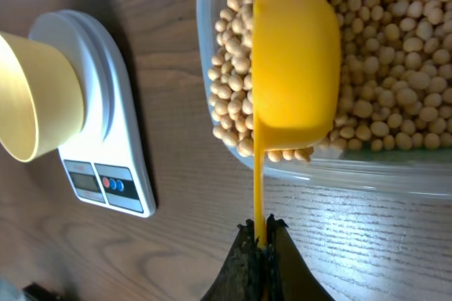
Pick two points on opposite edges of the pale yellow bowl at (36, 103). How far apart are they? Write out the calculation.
Actual size ≈ 10.1 cm
Opposite edges: (36, 42), (36, 157)
Size in the image = 157 − 42 = 115 px
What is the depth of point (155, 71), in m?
0.256
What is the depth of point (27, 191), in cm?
50.1
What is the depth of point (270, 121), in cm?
9.9
